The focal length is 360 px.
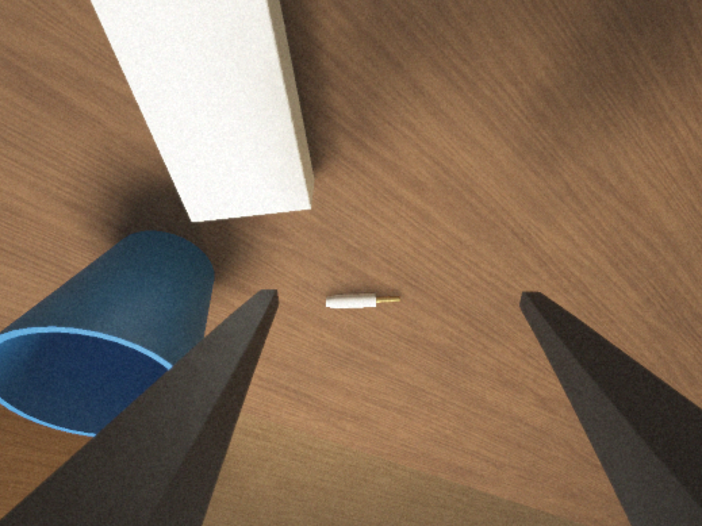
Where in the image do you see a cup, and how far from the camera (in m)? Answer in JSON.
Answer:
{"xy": [111, 303], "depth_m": 0.161}

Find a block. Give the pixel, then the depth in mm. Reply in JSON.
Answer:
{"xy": [204, 64], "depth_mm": 137}

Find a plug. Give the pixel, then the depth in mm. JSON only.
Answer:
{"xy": [357, 300], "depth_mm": 250}

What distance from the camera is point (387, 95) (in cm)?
17.6

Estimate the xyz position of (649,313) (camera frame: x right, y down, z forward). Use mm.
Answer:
(245, 41, 280)

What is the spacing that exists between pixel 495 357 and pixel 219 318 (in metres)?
0.230

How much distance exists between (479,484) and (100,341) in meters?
0.485

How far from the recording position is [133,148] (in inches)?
7.48

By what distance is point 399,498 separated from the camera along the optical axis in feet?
6.949

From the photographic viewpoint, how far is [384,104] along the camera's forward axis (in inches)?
7.03

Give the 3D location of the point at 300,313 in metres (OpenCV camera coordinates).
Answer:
(-0.036, 0.037, 0.267)

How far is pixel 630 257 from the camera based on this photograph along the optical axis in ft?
0.799

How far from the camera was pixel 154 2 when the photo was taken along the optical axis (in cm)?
12.5

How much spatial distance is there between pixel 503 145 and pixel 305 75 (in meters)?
0.111

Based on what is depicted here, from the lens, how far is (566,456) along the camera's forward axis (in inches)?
17.23

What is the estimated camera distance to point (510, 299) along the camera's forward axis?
0.871 ft
